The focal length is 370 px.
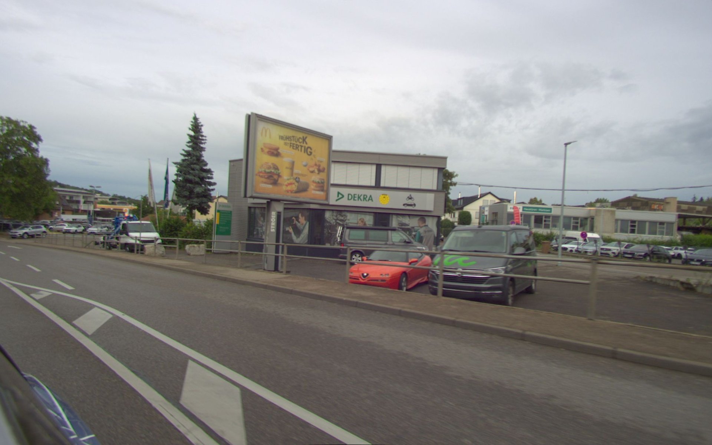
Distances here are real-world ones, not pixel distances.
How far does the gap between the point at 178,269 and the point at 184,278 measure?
175 cm

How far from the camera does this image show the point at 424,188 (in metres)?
22.3

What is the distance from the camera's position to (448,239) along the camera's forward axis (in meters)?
9.84

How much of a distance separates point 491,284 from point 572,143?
14304mm

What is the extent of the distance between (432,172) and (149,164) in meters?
25.9

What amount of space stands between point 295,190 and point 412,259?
5.31 meters

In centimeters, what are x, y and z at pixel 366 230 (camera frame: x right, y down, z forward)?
(82, 47, 1882)

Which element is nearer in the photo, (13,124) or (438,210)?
(438,210)

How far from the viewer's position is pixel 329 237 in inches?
879

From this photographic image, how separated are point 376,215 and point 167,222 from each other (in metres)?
20.5

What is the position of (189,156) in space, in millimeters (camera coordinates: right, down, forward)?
(-14791, -5776, 34013)

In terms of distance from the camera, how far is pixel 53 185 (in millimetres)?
52869

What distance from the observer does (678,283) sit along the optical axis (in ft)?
38.5

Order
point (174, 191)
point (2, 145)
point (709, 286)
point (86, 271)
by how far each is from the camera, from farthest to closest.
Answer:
point (2, 145) > point (174, 191) > point (86, 271) > point (709, 286)

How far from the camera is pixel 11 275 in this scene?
1180 centimetres

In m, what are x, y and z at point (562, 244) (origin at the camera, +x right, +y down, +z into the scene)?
(10.66, 1.12, 18.58)

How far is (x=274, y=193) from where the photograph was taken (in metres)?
13.3

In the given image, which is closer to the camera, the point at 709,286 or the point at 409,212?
the point at 709,286

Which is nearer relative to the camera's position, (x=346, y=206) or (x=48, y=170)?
(x=346, y=206)

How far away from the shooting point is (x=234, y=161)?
28639mm

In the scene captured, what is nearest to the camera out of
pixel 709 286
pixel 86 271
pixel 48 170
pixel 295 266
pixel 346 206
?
pixel 709 286

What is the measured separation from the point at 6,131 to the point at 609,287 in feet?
225

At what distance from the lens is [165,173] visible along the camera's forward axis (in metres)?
32.5
